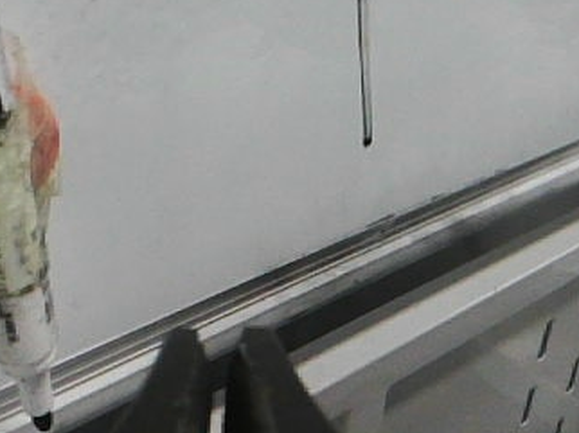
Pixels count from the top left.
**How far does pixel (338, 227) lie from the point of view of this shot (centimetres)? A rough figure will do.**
27 centimetres

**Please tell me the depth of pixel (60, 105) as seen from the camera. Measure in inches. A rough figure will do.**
7 inches

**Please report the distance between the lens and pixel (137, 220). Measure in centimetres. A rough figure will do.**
22 centimetres

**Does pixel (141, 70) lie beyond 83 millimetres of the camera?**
yes

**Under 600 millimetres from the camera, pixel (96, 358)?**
yes

